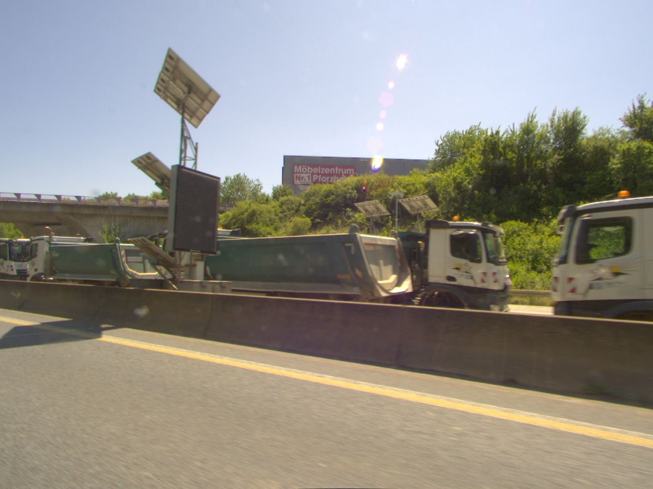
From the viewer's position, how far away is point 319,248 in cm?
1063

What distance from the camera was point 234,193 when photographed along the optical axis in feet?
225

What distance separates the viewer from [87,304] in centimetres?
1041

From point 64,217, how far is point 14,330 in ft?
181

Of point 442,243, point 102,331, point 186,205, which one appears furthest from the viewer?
point 442,243

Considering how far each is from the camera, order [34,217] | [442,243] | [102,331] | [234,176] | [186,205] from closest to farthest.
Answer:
[102,331], [186,205], [442,243], [34,217], [234,176]

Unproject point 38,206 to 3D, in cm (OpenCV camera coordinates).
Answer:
(-3673, -459, 5279)

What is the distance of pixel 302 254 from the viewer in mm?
10972

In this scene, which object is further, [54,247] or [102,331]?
[54,247]

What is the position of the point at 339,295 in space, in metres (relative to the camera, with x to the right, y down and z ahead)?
(0.35, 1.30, 10.65)

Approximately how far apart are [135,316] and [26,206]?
55.6m

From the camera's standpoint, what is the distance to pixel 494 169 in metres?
34.0

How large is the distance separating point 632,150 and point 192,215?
31190mm

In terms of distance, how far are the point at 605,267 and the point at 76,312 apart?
1208 centimetres

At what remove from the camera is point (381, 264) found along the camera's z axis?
35.5 feet

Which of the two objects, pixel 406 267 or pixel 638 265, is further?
pixel 406 267

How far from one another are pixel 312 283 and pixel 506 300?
581 centimetres

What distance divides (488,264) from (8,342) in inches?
423

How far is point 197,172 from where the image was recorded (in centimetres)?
1052

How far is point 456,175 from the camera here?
3672 centimetres

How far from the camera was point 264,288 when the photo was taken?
11.6 m

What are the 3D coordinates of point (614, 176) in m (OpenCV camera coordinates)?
(20.74, -4.75, 28.14)

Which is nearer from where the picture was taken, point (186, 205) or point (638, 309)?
point (638, 309)
